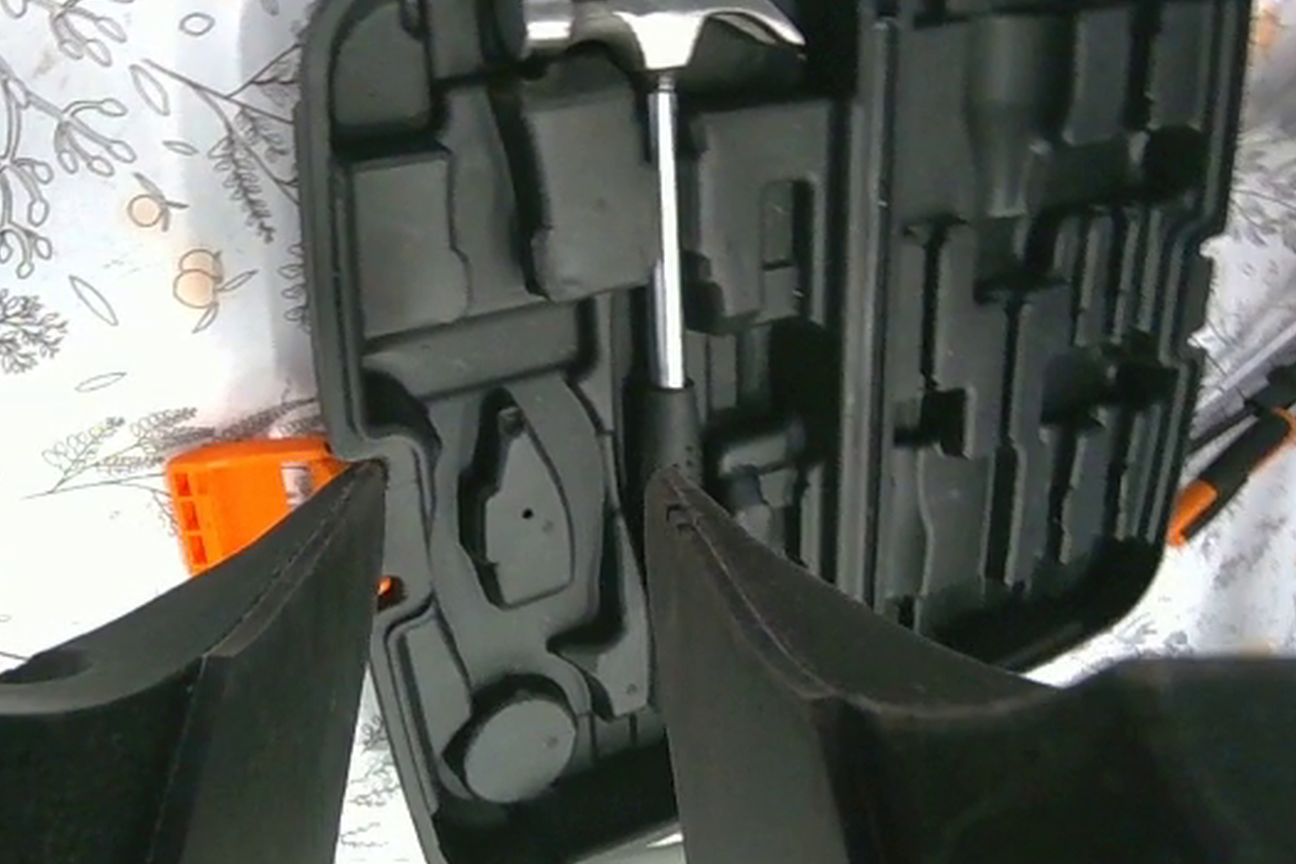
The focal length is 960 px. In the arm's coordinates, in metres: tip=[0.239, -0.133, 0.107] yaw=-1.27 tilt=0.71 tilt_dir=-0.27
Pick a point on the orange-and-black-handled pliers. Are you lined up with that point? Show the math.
Orange-and-black-handled pliers: pixel (1282, 408)
Where the gripper would land if lowered straight down: (374, 354)
Error right in the image ~ 0.391 m
Error up in the image ~ -0.076 m
Image right, in the arm's axes = (cos(yaw), sin(yaw)) = (cos(-1.27), sin(-1.27)) = (0.296, -0.955)
Image up, in the arm's axes = (-sin(yaw), cos(yaw)) = (0.955, 0.296)
Move = error right * image right + error up * image up = 0.391 * (0.296, -0.955) + (-0.076) * (0.955, 0.296) = (0.043, -0.396) m
Target = tip + move = (0.239, -0.133) + (0.043, -0.396) = (0.282, -0.529) m
Distance to move = sqrt(0.043**2 + (-0.396)**2) = 0.398 m
Lined up (within 0.02 m)? 0.398 >= 0.02, so no
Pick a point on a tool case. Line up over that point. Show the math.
Tool case: pixel (954, 201)
Where the gripper would land if lowered straight down: (374, 354)
Error right in the image ~ 0.181 m
Error up in the image ~ 0.022 m
Image right, in the arm's axes = (cos(yaw), sin(yaw)) = (cos(-1.27), sin(-1.27)) = (0.296, -0.955)
Image up, in the arm's axes = (-sin(yaw), cos(yaw)) = (0.955, 0.296)
Move = error right * image right + error up * image up = 0.181 * (0.296, -0.955) + 0.022 * (0.955, 0.296) = (0.075, -0.166) m
Target = tip + move = (0.239, -0.133) + (0.075, -0.166) = (0.314, -0.299) m
Distance to move = sqrt(0.075**2 + (-0.166)**2) = 0.182 m
Already lined up (within 0.02 m)? 0.182 >= 0.02, so no
